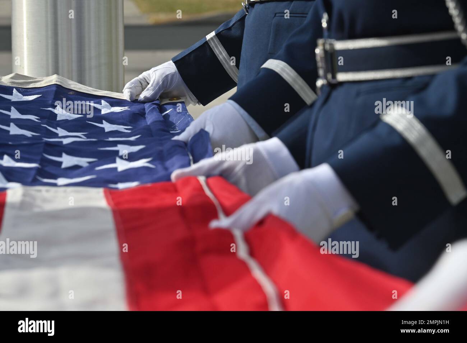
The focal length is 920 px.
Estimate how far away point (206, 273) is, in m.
0.974
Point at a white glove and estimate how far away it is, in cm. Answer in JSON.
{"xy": [299, 204], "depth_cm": 104.1}
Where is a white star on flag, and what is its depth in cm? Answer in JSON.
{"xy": [127, 164], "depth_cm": 138.9}
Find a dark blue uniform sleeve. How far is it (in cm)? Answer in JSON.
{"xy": [213, 60], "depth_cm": 201.5}
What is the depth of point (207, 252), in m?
1.006
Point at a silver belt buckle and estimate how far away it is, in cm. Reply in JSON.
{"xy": [326, 62], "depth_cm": 124.6}
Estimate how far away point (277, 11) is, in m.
1.848
